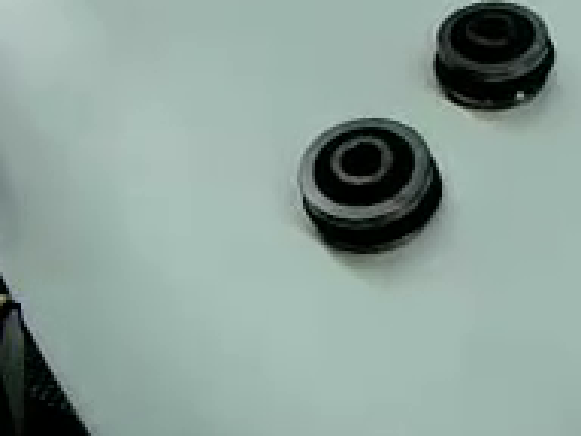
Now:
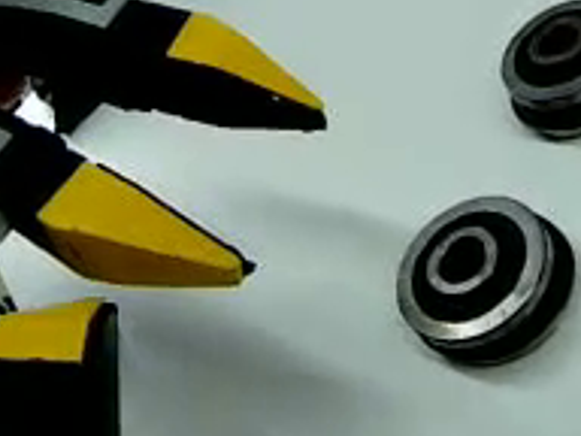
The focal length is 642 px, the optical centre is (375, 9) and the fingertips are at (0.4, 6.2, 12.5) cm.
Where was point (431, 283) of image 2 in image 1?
[331, 167]
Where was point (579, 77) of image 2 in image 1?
[497, 63]
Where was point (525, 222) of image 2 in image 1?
[417, 151]
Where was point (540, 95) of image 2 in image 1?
[461, 63]
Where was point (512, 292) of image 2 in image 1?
[391, 198]
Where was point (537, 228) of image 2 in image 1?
[424, 159]
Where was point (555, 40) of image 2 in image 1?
[488, 28]
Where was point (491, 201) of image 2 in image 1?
[396, 125]
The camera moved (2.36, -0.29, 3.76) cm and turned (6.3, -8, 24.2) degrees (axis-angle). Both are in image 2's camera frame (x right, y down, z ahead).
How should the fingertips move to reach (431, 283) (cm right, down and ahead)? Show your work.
Same point in image 1: (331, 167)
Lens distortion: large, but it has little effect on this depth
Corrected for the turn = (331, 167) rotated by (-6.3, 8, -24.2) degrees = (505, 229)
Shift in x = 505 − 431 = 74 px
Pixels from centre = 505 − 375 = 130 px
Depth = (focal length × move right − pixels from centre × move ahead) ÷ shift = (642 × 2.36 − 130 × 3.76) ÷ 74 = (1515.12 − 488.8) ÷ 74 = 1026.32 ÷ 74 = 13.9 cm
Right of the camera ≈ 1.3 cm
Down from the camera ≈ 6.3 cm
From the fingertips = (right, down, depth) − fingertips = (1.3, 6.3, 13.9) − (0.4, 6.2, 12.5) = (0.9, 0.1, 1.4) cm
Between the fingers? maybe
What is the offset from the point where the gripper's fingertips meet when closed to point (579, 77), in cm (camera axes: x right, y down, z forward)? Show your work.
Same point in image 1: (497, 63)
Lens distortion: too large to triangulate
Depth by eye ≈ 17.3 cm
Right of the camera ≈ 5.7 cm
Down from the camera ≈ 1.9 cm
From the fingertips = (right, down, depth) − fingertips = (5.7, 1.9, 17.3) − (0.4, 6.2, 12.5) = (5.3, -4.3, 4.8) cm
Between the fingers? no
